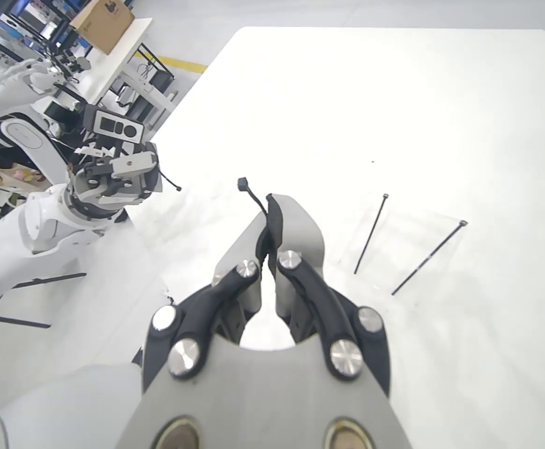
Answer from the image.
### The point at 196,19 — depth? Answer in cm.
200 cm

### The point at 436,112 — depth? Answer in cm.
26 cm

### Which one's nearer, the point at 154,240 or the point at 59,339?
The point at 154,240

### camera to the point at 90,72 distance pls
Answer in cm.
123 cm

